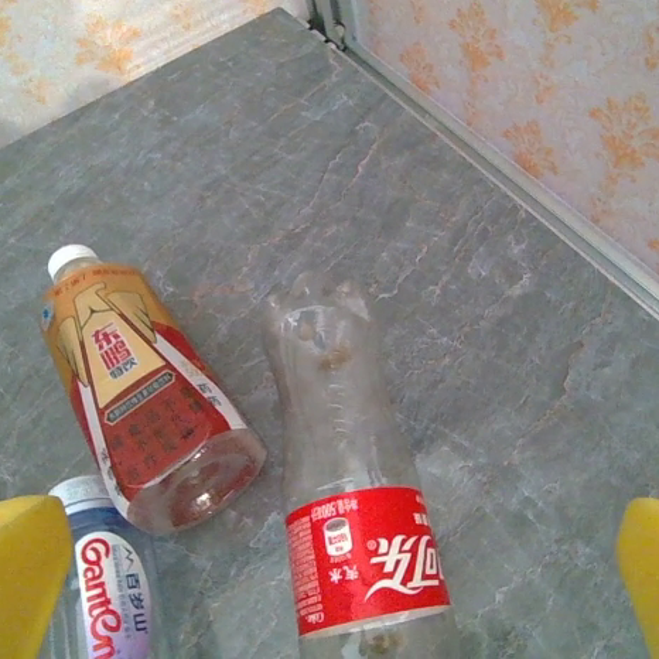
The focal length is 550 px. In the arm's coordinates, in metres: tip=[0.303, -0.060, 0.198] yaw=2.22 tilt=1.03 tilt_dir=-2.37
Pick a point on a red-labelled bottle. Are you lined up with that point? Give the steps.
Red-labelled bottle: at (365, 559)
Spot straight below the gripper: (411, 596)
Gap right in the picture: about -0.016 m
Gap up in the picture: about 0.012 m
Picture right, in the arm's axes = (cos(yaw), sin(yaw)) = (cos(2.22), sin(2.22)) = (-0.605, 0.797)
Picture up, in the arm's axes = (-sin(yaw), cos(yaw)) = (-0.797, -0.605)
Move = gap right * picture right + gap up * picture up = -0.016 * (-0.605, 0.797) + 0.012 * (-0.797, -0.605) = (0.000, -0.020) m
New position = tip + move = (0.303, -0.060) + (0.000, -0.020) = (0.303, -0.080) m
Distance to move = sqrt(0.000^2 + (-0.020)^2) = 0.02000 m
Lined up (within 0.02 m)? 0.02000 >= 0.02, so no
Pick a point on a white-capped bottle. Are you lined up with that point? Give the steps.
White-capped bottle: at (147, 405)
Spot straight below the gripper: (411, 596)
Gap right in the picture: about -0.113 m
Gap up in the picture: about 0.079 m
Picture right, in the arm's axes = (cos(yaw), sin(yaw)) = (cos(2.22), sin(2.22)) = (-0.605, 0.797)
Picture up, in the arm's axes = (-sin(yaw), cos(yaw)) = (-0.797, -0.605)
Move = gap right * picture right + gap up * picture up = -0.113 * (-0.605, 0.797) + 0.079 * (-0.797, -0.605) = (0.005, -0.138) m
New position = tip + move = (0.303, -0.060) + (0.005, -0.138) = (0.308, -0.198) m
Distance to move = sqrt(0.005^2 + (-0.138)^2) = 0.138 m
Lined up (within 0.02 m)? 0.138 >= 0.02, so no
